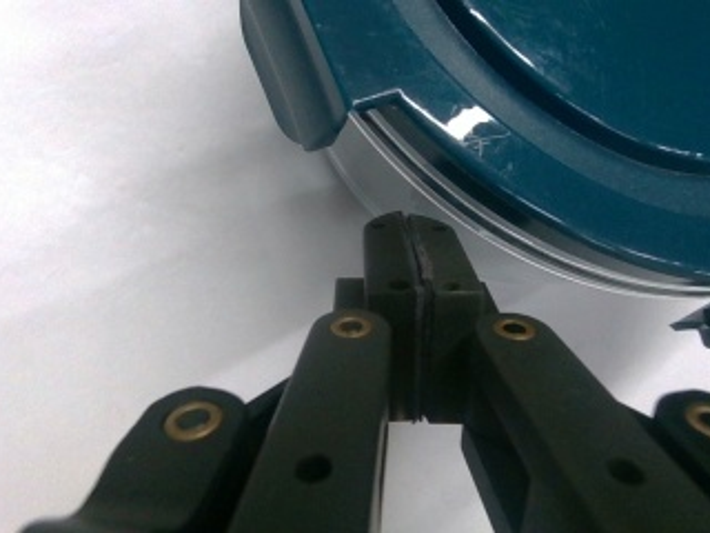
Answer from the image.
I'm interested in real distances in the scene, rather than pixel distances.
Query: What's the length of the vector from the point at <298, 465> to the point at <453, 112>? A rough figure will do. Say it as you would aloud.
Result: two inches
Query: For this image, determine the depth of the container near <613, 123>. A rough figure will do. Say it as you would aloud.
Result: three inches
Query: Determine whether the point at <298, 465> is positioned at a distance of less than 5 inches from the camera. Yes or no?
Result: yes
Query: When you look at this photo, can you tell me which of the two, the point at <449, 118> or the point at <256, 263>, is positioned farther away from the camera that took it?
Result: the point at <256, 263>
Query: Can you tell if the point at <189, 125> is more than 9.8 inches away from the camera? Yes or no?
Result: no
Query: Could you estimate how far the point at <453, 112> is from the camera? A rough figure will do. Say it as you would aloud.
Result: three inches
